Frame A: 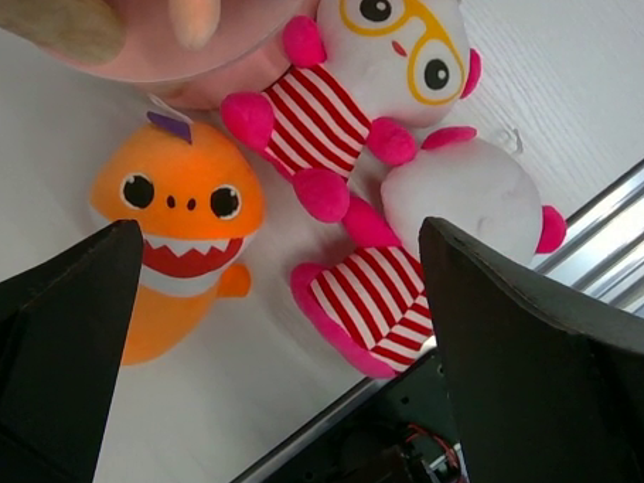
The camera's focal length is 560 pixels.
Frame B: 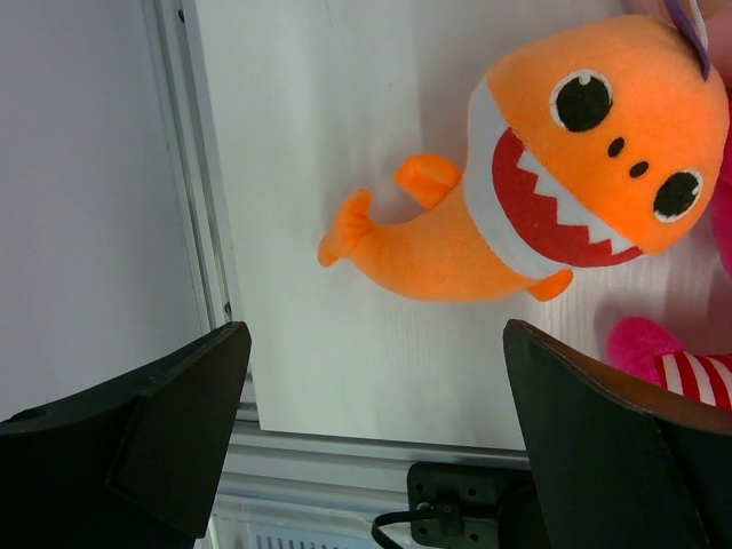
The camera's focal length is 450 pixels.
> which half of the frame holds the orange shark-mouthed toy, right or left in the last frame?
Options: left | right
right
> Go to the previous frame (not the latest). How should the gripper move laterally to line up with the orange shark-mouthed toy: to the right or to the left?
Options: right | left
left
